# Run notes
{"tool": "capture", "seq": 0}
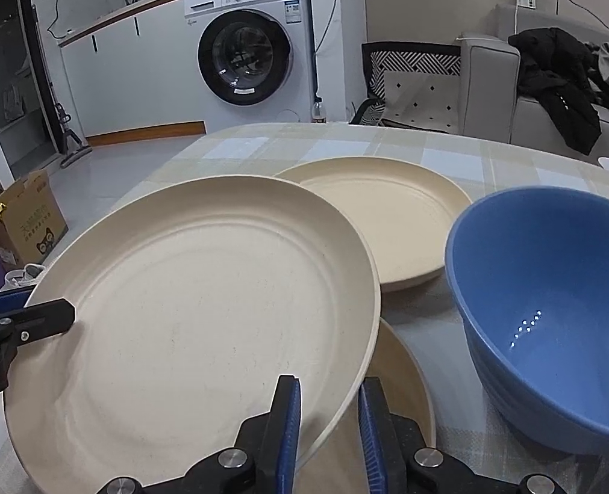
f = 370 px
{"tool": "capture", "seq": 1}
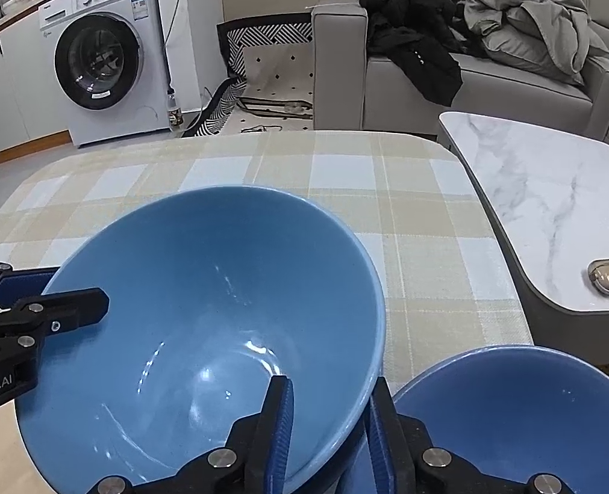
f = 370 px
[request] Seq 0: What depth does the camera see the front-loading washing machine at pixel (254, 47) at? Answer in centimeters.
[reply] 175.2
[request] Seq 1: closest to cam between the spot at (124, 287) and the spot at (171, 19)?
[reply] spot at (124, 287)
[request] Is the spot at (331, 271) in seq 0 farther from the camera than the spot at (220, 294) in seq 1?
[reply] nope
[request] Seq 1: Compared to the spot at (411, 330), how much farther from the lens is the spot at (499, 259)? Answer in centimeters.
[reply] 5.3
